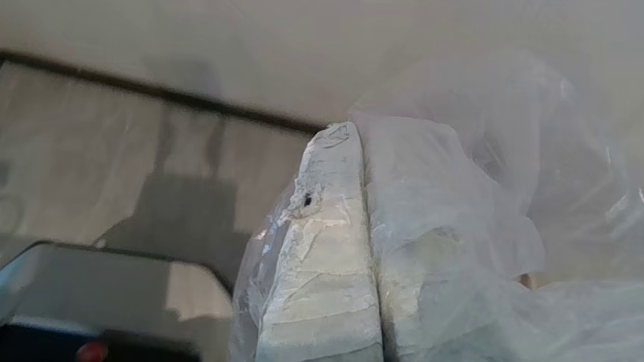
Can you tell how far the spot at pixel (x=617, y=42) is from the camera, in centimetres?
around 50.3 cm

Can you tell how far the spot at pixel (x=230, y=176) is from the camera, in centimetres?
around 93.4 cm

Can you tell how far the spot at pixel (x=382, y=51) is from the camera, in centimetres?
around 63.8 cm

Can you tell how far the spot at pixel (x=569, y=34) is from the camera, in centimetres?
around 51.4 cm

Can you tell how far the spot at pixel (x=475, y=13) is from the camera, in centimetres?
around 52.5 cm

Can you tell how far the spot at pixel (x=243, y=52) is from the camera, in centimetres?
around 74.8 cm

